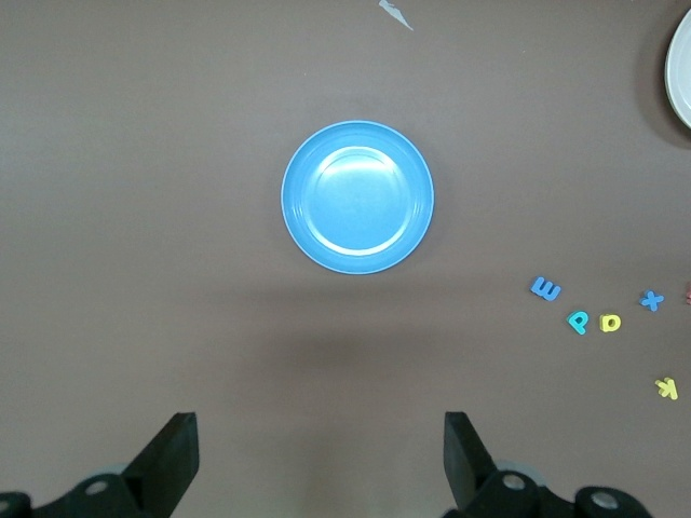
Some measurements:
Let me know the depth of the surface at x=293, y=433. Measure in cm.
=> 61.8cm
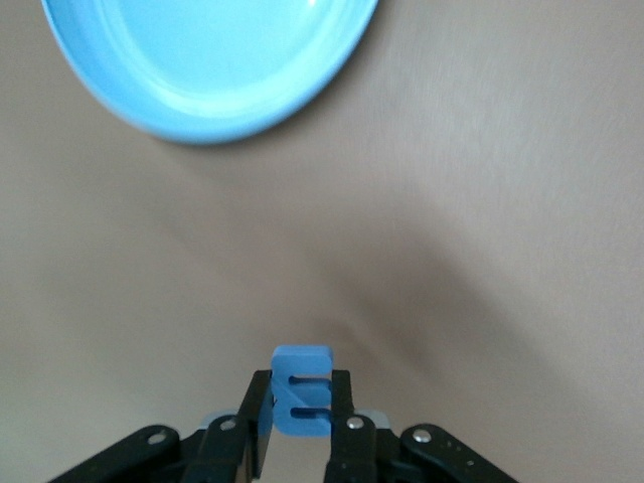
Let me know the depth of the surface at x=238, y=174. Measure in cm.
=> 22.6cm
